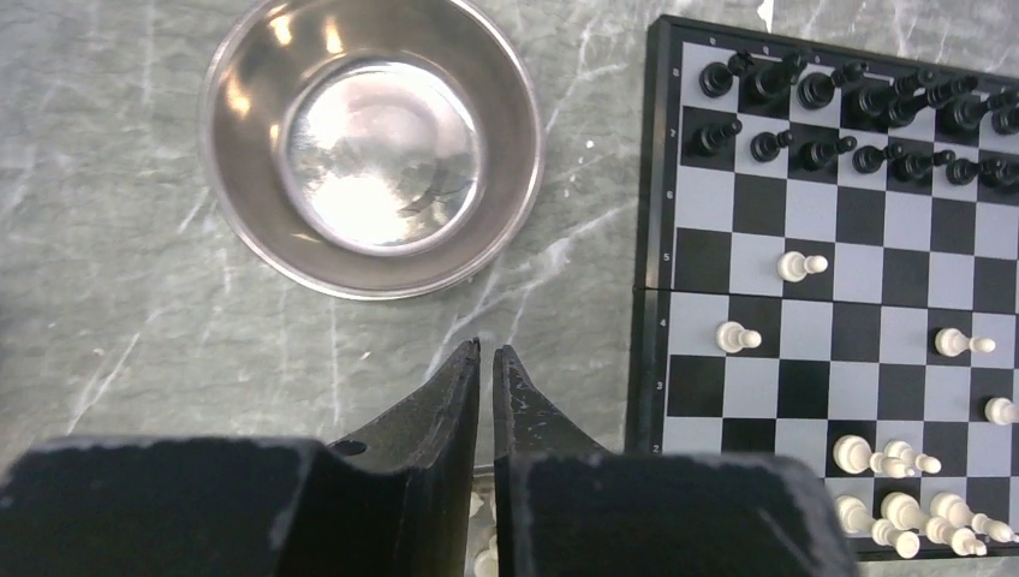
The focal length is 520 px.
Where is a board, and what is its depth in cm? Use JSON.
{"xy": [844, 375], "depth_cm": 28.1}
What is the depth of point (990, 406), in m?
0.30
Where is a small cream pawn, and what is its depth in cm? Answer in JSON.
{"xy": [733, 339], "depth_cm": 26.0}
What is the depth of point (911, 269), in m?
0.29
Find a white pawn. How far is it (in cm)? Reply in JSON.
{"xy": [797, 265], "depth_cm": 26.8}
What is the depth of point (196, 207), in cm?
23.6
